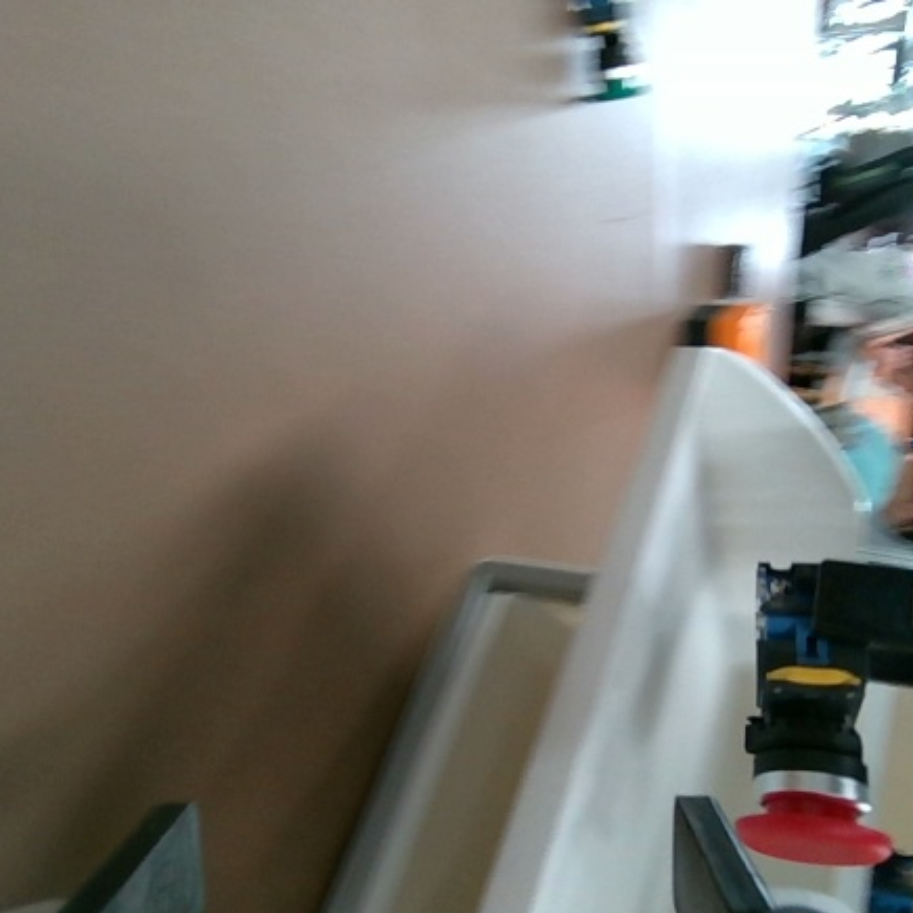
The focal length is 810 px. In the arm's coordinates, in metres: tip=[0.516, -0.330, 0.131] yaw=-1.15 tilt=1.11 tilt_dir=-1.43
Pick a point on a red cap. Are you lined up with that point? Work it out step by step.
Red cap: at (819, 834)
Going straight down, the gripper lands at: (11, 669)
Gap right in the image ≈ 0.126 m
Gap up in the image ≈ -0.078 m
Image right, in the arm's axes = (cos(yaw), sin(yaw)) = (cos(-1.15), sin(-1.15)) = (0.408, -0.913)
Image up, in the arm's axes = (-sin(yaw), cos(yaw)) = (0.913, 0.408)
Move = gap right × image right + gap up × image up = 0.126 × (0.408, -0.913) + (-0.078) × (0.913, 0.408) = (-0.020, -0.147) m
Goal = tip + move = (0.516, -0.330) + (-0.020, -0.147) = (0.496, -0.477) m
Distance to move = √((-0.020)² + (-0.147)²) = 0.148 m
Lined up (within 0.02 m)? 0.148 ≥ 0.02, so no
